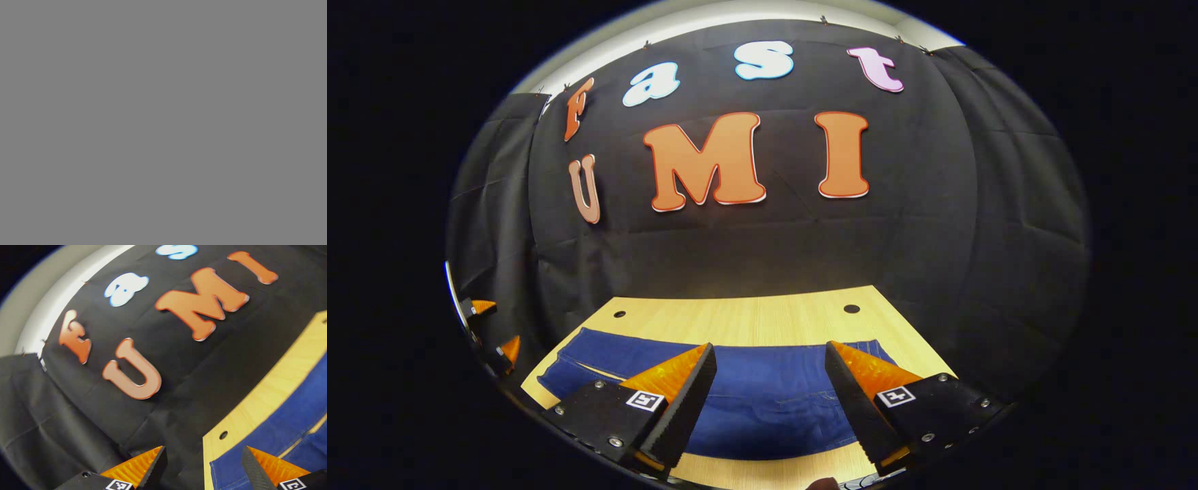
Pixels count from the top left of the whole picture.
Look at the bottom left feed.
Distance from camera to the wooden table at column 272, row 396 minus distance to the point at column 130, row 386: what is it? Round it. -32 centimetres.
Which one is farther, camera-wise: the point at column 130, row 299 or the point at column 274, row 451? The point at column 130, row 299.
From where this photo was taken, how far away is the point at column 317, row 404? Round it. 25 centimetres.
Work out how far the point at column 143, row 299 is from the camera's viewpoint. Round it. 77 centimetres.
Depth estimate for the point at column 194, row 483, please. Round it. 65 centimetres.
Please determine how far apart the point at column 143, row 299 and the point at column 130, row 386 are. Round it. 56 centimetres.
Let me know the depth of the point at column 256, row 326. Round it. 65 centimetres.
